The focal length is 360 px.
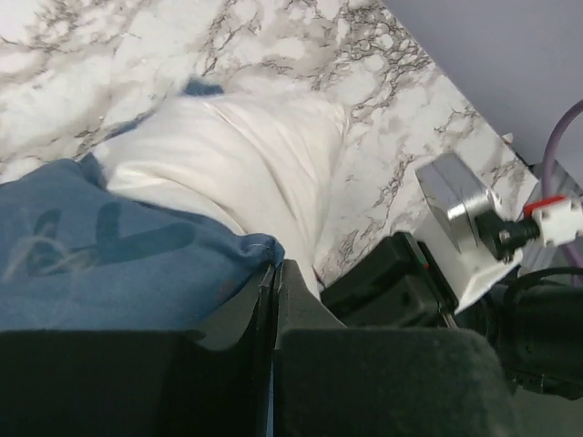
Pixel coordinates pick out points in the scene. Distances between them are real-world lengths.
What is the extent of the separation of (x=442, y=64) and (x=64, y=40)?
1.694ft

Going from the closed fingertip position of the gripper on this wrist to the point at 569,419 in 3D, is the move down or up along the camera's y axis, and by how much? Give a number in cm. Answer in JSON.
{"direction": "down", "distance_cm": 27.7}

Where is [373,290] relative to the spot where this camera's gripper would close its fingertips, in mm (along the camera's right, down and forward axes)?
(55, 23, 68)

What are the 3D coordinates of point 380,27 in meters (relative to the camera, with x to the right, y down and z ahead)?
(0.123, -0.283, 0.512)

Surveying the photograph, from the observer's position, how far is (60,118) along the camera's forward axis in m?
0.352

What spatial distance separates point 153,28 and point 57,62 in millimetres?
106

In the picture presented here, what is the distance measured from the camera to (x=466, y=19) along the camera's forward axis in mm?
501

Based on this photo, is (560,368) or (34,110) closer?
(560,368)

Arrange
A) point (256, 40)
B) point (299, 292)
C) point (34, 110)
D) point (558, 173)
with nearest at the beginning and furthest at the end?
point (299, 292), point (34, 110), point (256, 40), point (558, 173)

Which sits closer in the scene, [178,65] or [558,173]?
[178,65]

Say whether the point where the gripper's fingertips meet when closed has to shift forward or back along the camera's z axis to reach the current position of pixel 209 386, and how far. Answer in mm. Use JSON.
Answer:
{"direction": "back", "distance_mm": 105}

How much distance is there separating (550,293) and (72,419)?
25.7 centimetres

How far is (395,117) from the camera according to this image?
500 mm

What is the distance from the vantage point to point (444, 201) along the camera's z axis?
175 millimetres

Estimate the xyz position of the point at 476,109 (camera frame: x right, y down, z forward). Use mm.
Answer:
(299, -187, 581)

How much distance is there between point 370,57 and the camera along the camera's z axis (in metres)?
0.498

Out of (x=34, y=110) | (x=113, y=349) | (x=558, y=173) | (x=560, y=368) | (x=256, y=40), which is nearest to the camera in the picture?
(x=113, y=349)

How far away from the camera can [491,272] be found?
0.188m

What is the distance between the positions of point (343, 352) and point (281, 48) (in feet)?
1.571

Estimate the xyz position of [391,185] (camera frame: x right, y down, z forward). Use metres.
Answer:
(0.130, -0.051, 0.481)

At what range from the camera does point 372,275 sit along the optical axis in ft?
0.716

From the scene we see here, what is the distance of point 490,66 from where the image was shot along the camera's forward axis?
531 mm

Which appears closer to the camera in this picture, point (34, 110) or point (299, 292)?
point (299, 292)

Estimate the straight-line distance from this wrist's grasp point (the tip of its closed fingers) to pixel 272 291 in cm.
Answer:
4.4

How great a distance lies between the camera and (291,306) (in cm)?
9.3

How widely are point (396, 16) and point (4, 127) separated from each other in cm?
52.7

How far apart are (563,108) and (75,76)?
2.098 feet
